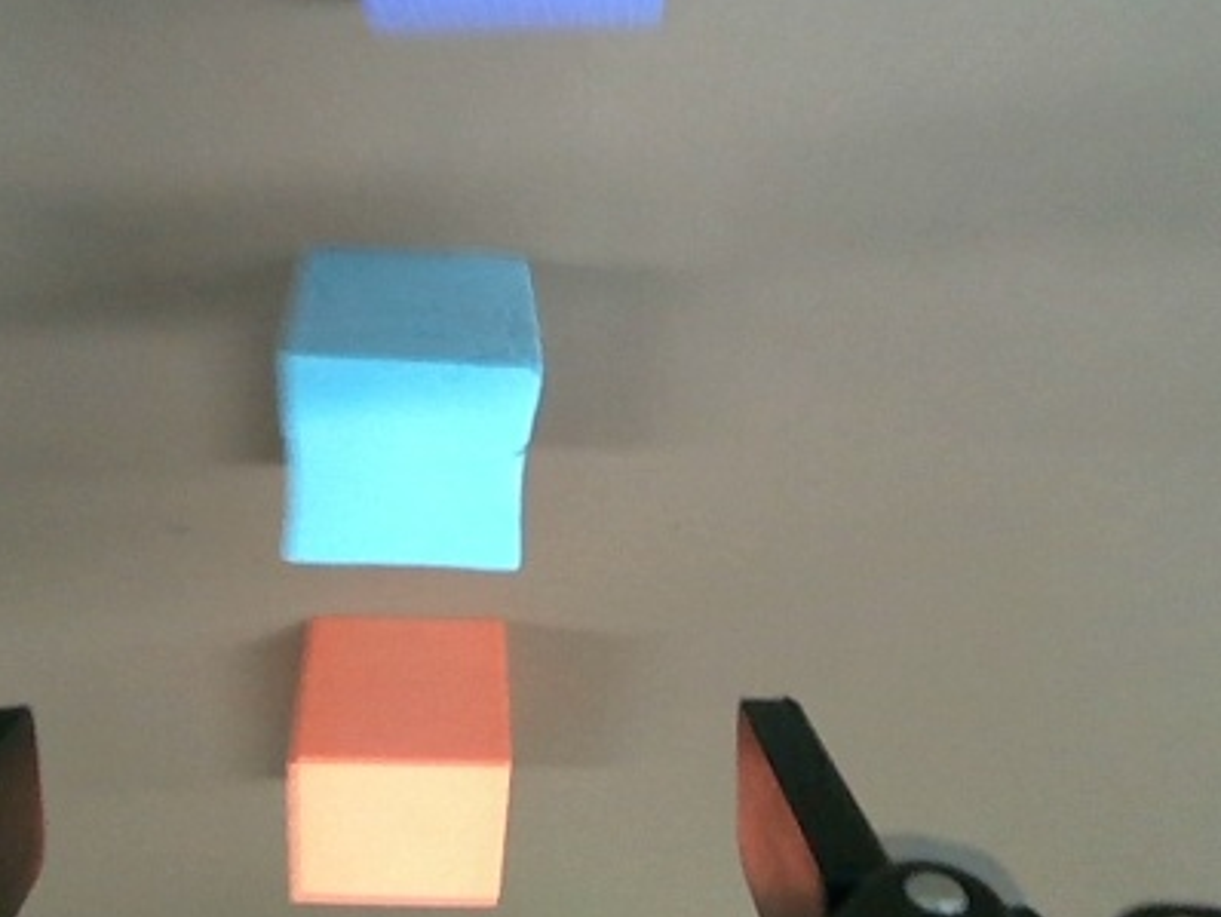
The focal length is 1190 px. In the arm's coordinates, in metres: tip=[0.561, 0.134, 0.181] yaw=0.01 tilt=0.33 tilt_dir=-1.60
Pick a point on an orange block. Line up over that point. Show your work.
Orange block: pixel (403, 746)
Where the gripper would land: (430, 222)
Offset right in the picture ≈ -0.009 m
Offset up in the picture ≈ -0.148 m
Picture right, in the arm's axes = (cos(yaw), sin(yaw)) = (cos(0.01), sin(0.01)) = (1.000, 0.010)
Picture up, in the arm's axes = (-sin(yaw), cos(yaw)) = (-0.010, 1.000)
Move = offset right × picture right + offset up × picture up = -0.009 × (1.000, 0.010) + (-0.148) × (-0.010, 1.000) = (-0.008, -0.148) m
New position = tip + move = (0.561, 0.134) + (-0.008, -0.148) = (0.553, -0.014) m
Distance to move = √((-0.008)² + (-0.148)²) = 0.148 m
Lined up before moving (within 0.02 m)? 0.148 ≥ 0.02, so no
